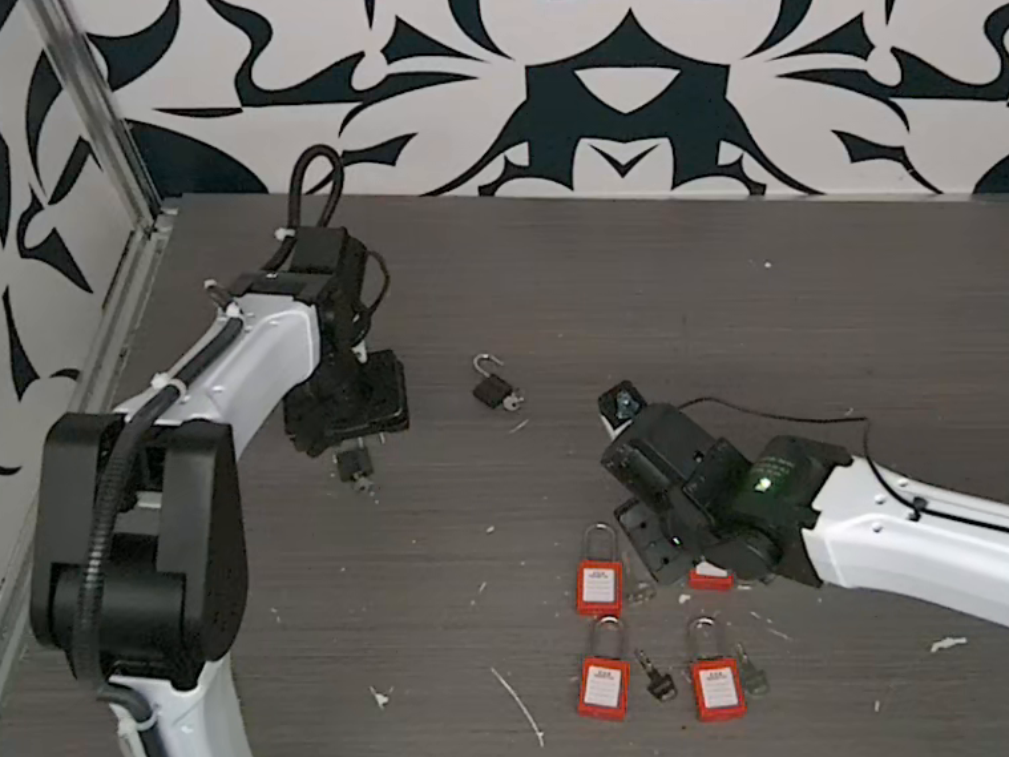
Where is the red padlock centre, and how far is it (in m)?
(721, 692), 0.847 m
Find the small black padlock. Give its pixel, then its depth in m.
(493, 389), 1.065 m
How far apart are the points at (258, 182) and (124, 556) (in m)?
0.832
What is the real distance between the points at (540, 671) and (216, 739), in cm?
34.3
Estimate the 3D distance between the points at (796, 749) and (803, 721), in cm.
2.6
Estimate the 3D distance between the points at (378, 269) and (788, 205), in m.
0.609
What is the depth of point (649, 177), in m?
1.271
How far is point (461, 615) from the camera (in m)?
0.914
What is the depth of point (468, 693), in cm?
86.8
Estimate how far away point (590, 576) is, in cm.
91.4
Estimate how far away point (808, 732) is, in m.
0.849
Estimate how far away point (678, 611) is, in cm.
91.3
